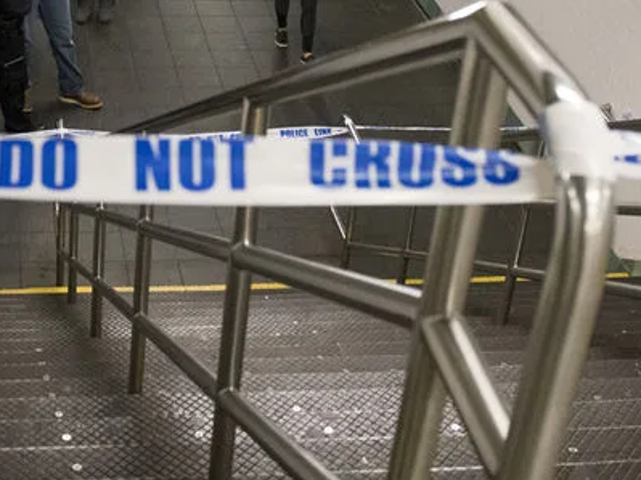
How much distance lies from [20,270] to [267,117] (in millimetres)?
4165

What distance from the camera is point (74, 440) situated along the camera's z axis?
2.77 meters

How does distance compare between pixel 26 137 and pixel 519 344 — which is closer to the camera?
pixel 26 137

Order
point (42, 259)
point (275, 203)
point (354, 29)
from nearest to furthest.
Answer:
point (275, 203) < point (42, 259) < point (354, 29)

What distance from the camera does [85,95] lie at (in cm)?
729

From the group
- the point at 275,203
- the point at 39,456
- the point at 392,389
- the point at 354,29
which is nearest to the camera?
the point at 275,203

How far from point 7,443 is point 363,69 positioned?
1.64 m

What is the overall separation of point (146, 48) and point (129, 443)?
19.1ft

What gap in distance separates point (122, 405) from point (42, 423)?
0.26 m

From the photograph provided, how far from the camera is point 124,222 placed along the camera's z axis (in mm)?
3585

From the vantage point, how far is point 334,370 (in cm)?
377

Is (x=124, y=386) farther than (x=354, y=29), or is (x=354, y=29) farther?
(x=354, y=29)

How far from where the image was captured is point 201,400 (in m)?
3.03

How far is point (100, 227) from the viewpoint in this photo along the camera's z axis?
411 centimetres

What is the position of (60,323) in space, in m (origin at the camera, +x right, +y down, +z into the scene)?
(-1.13, 0.36, 4.69)

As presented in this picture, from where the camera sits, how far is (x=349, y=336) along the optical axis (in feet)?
15.0

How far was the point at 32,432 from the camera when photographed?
282cm

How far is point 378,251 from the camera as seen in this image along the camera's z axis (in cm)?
579

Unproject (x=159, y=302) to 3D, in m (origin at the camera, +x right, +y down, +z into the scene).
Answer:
(-0.75, 0.29, 5.08)

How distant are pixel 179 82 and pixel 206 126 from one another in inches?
20.3

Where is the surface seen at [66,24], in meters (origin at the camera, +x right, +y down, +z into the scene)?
(-1.64, -1.39, 7.03)

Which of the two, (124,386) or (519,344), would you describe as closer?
(124,386)

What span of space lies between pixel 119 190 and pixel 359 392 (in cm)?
189
